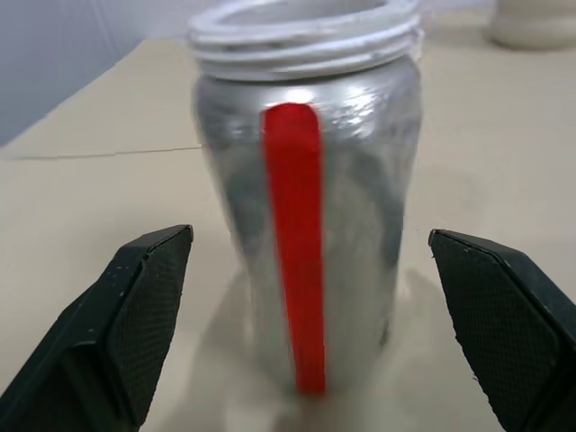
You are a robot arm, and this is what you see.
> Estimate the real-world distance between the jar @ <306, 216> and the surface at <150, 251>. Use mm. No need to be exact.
34
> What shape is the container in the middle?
It is roughly cylindrical, narrowing toward the bottom.
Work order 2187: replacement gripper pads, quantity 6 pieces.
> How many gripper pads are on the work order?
The work order lists 6 pieces.
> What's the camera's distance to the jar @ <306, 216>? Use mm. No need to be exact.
68
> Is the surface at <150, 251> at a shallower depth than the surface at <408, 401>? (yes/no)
yes
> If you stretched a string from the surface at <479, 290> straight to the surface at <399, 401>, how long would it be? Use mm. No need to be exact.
53
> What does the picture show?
A silvery container with a red vertical strip stands on a pale surface between two dark gripper fingers.
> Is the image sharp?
No, rather blurry.
